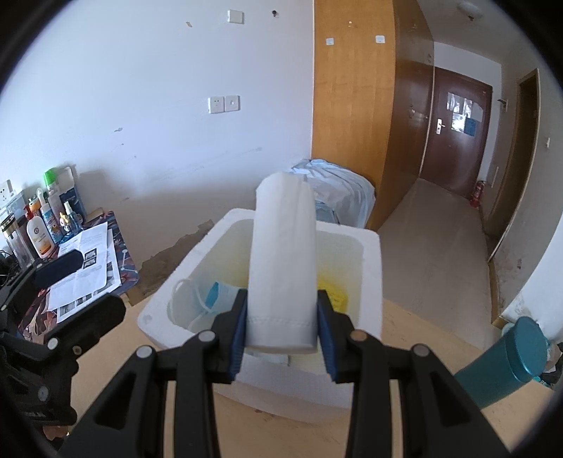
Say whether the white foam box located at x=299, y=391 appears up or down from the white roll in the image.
down
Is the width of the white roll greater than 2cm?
Yes.
